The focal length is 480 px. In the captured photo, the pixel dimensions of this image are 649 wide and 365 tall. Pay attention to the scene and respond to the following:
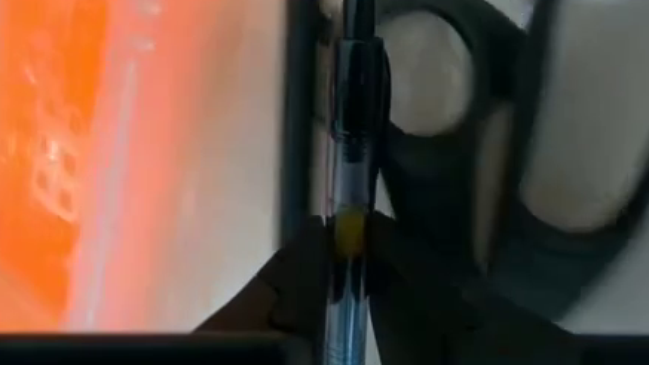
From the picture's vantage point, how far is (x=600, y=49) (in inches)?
3.56

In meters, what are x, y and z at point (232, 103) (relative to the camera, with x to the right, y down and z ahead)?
(-0.027, -0.023, 0.137)

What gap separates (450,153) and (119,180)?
0.392 ft

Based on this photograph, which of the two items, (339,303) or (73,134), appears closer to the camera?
(339,303)

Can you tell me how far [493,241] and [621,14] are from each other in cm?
4.8

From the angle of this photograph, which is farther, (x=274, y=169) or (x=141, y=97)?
(x=141, y=97)

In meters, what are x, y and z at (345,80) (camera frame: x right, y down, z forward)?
(0.004, -0.019, 0.090)

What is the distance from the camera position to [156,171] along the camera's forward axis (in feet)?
0.520

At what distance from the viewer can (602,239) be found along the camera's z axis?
0.299 ft

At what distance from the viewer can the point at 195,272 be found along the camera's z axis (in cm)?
15.9

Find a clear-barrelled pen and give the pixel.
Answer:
(349,137)

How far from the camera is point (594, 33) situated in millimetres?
90

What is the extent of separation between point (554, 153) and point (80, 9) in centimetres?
15.5

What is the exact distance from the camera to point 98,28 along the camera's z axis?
158mm

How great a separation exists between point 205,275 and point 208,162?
3.8 centimetres

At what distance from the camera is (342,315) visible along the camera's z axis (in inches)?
3.81

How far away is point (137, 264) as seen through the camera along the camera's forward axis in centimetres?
17.3

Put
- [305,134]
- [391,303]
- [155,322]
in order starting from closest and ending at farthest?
1. [391,303]
2. [305,134]
3. [155,322]
